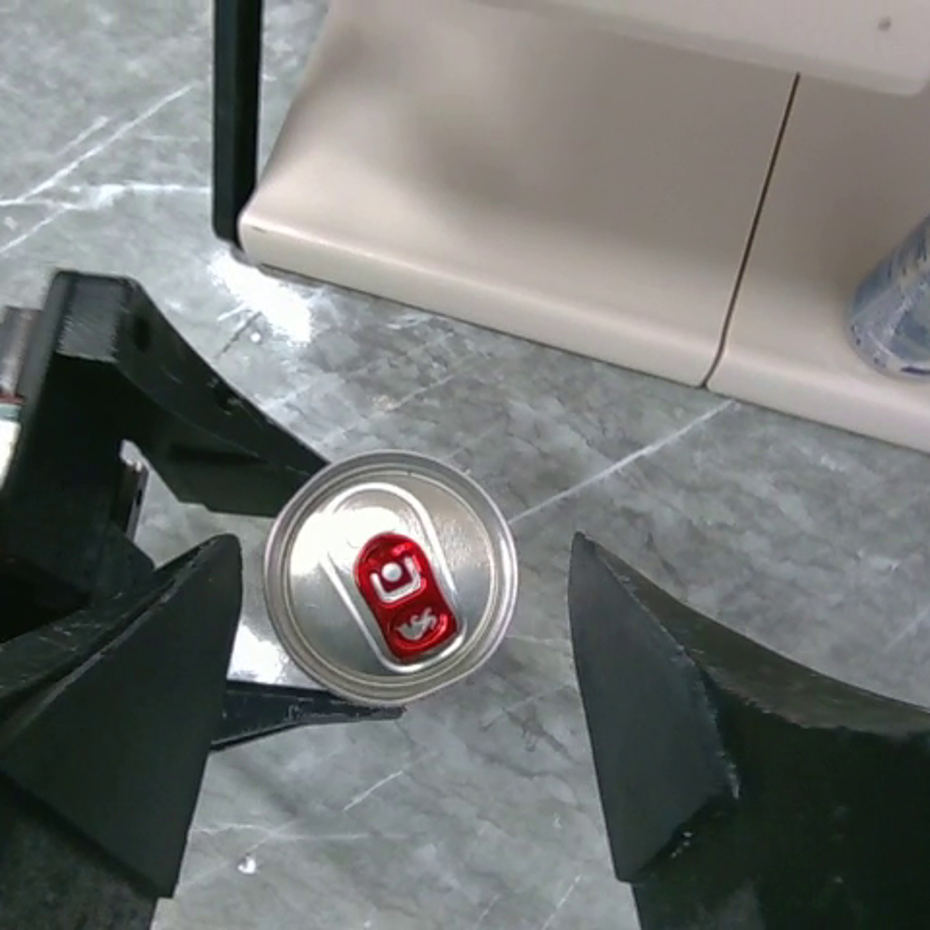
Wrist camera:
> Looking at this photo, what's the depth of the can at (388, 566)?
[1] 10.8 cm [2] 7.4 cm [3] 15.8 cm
[3] 15.8 cm
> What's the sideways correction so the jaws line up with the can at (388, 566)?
left: 0.3 cm
